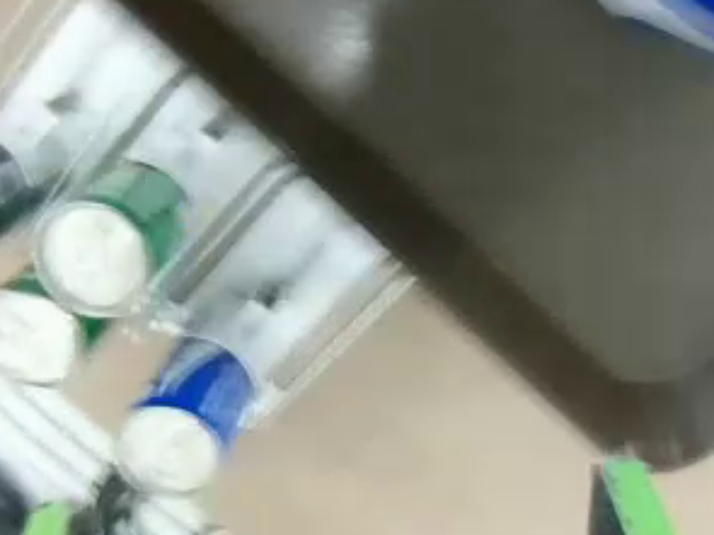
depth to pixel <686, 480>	53.3 cm.
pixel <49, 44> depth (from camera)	47.0 cm.
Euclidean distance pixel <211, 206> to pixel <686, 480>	34.3 cm.
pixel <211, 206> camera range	49.0 cm.
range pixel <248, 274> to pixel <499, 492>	21.2 cm.
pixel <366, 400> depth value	53.5 cm.
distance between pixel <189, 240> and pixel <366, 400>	14.4 cm.
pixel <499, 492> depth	54.8 cm.
